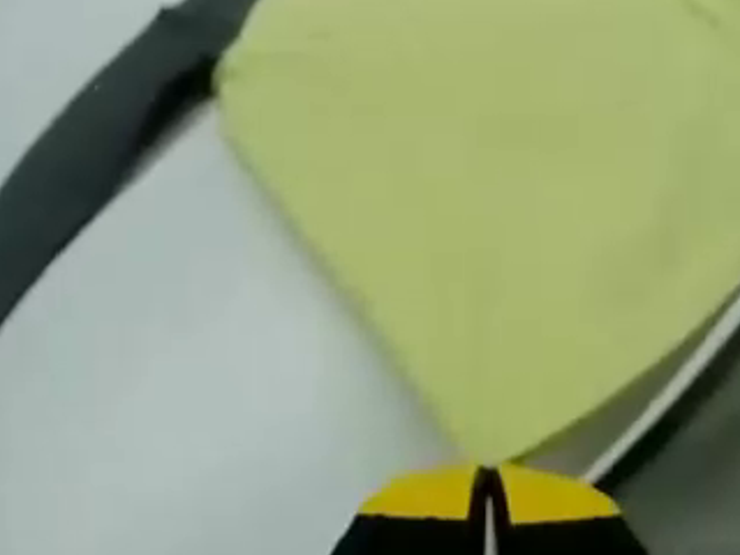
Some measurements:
I'm trying to tell which is farther from the camera, point column 412, row 146 or point column 361, row 327.
Answer: point column 412, row 146
Please determine whether point column 278, row 102 is closer to the camera than point column 364, row 241.
Answer: No
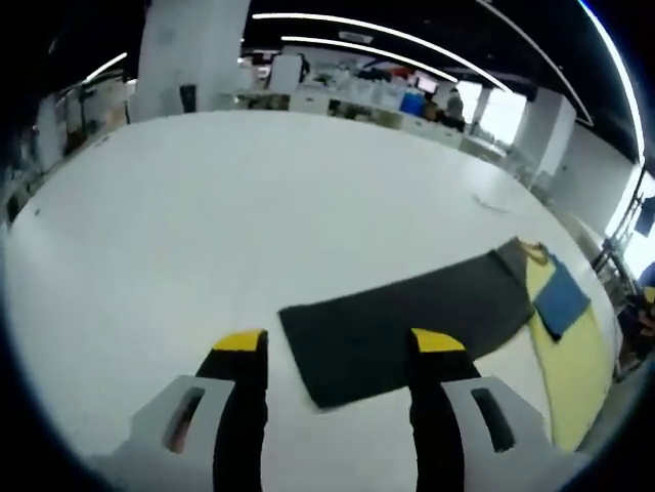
I'm trying to tell which is farther from the camera, point column 201, row 231 or point column 186, row 171.
Answer: point column 186, row 171
Please determine whether point column 470, row 115 is closer to the camera than point column 387, row 379.
Answer: No
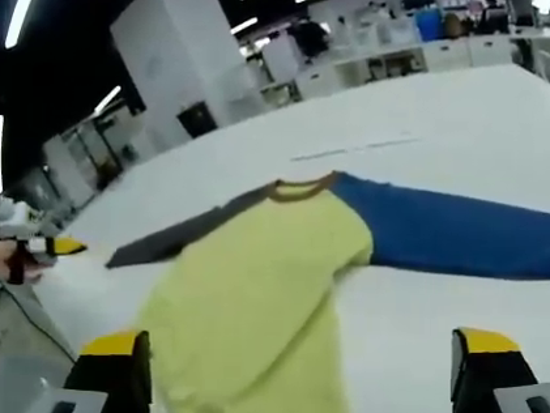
I'm trying to tell which is farther from the camera, point column 376, row 175 or point column 242, row 179.
Answer: point column 242, row 179
Please determine whether point column 481, row 102 is closer to the camera than point column 510, row 187.
Answer: No
